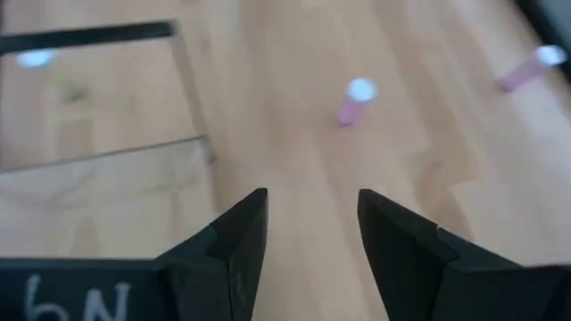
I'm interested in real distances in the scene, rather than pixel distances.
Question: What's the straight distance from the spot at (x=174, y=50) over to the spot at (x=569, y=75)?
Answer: About 0.539 metres.

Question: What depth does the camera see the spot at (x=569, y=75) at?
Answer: About 0.403 metres.

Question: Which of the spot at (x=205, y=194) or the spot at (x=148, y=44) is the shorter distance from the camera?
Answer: The spot at (x=205, y=194).

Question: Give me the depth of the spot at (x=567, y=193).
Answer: About 0.343 metres.

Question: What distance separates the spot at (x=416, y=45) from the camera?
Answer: About 0.404 metres.

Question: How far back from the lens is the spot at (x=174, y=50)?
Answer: About 0.360 metres.

